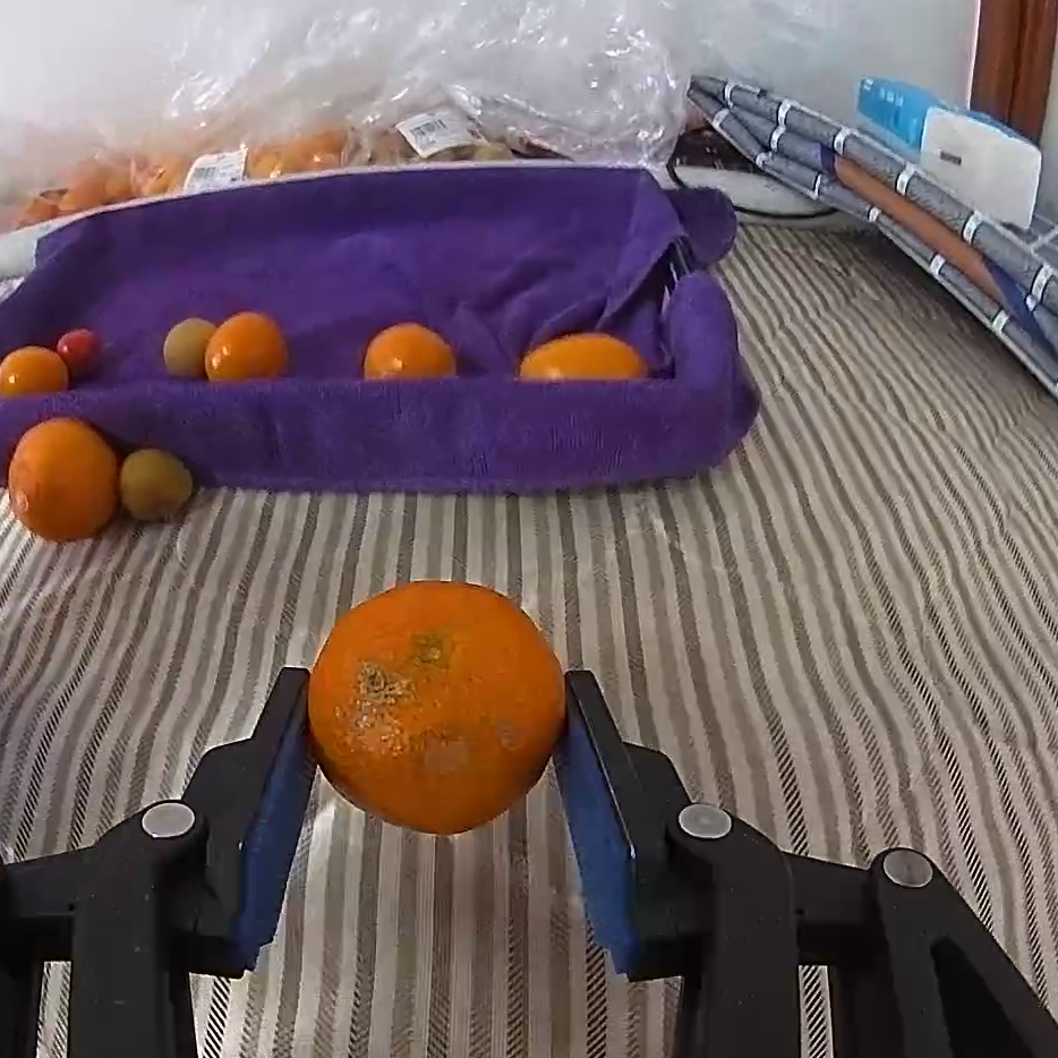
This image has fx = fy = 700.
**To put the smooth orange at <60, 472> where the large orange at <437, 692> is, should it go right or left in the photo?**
right

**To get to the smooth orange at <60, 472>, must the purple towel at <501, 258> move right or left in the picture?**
left

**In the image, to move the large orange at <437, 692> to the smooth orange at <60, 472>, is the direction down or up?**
up

